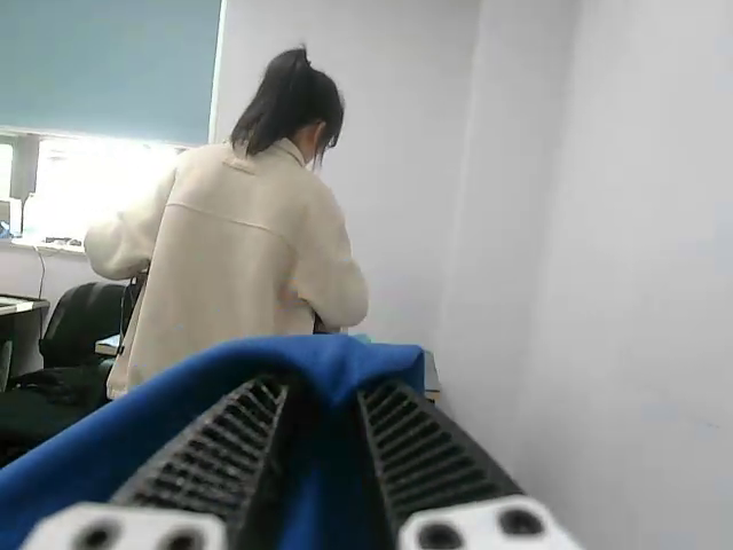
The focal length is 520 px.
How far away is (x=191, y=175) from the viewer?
1073 mm

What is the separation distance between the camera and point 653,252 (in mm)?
1090

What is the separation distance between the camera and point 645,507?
102.1cm

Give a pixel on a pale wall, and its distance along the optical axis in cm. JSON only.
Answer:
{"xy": [596, 228], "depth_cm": 133.0}

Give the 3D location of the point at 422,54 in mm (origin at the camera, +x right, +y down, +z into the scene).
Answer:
(214, -747, 1814)

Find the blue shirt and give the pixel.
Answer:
(139, 441)

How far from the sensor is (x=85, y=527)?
7.2 centimetres

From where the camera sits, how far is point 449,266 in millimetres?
1821

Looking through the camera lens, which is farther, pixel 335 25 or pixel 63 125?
pixel 63 125

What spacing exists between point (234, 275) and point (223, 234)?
0.282 feet

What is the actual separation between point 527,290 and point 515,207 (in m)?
0.27

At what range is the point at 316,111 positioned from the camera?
1.15 meters

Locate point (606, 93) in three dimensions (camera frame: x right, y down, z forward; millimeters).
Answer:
(640, -458, 1361)

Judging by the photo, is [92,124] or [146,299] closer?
[146,299]

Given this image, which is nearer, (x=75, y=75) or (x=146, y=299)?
(x=146, y=299)

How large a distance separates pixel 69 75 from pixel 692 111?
2.41 meters

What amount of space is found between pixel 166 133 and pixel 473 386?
1670mm

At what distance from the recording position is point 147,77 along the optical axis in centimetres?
228.5

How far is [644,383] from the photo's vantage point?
1.07 meters
